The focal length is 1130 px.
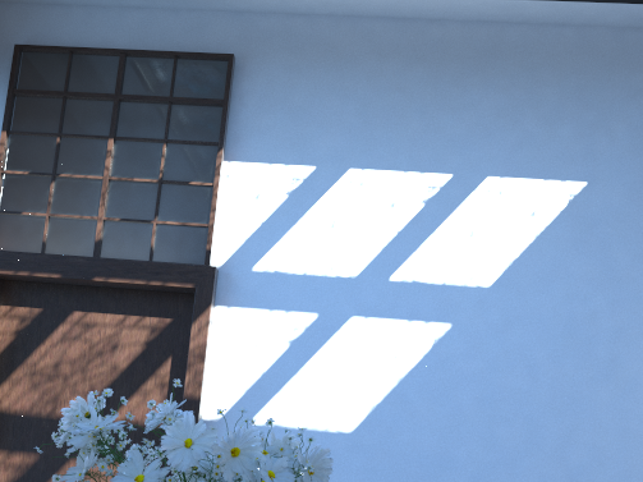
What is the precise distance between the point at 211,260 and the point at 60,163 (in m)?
1.08

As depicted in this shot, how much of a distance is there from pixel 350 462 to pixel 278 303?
0.97 m

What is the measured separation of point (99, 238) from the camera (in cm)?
644

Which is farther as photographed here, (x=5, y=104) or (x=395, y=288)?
(x=5, y=104)

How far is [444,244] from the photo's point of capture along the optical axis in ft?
20.8

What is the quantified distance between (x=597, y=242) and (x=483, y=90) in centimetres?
108

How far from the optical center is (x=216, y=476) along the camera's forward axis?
3.62ft

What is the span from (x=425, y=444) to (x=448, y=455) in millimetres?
136

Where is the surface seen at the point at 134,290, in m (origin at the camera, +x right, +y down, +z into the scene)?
(-1.07, 0.29, 6.47)

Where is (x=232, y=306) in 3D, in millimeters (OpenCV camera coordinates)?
(-502, 366, 6337)

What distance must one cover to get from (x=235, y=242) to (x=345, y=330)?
81cm

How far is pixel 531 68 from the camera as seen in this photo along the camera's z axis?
21.5 ft

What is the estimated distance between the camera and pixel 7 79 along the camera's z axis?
6.83m

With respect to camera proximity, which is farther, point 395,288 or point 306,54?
point 306,54

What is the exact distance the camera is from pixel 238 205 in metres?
6.50

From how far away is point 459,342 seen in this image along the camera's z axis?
6176 mm

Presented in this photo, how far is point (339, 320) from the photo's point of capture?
6.26 m

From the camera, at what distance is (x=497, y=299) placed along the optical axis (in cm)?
622

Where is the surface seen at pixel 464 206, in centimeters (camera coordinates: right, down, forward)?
(79, -19, 638)

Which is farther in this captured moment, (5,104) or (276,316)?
(5,104)

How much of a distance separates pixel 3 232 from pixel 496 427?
9.87 feet
